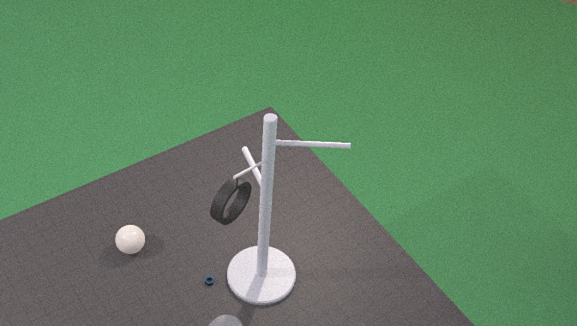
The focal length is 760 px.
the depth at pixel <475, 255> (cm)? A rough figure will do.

283 centimetres

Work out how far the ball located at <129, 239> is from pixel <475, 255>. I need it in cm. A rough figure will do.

155 centimetres

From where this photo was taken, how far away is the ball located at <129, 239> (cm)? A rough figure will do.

172 centimetres

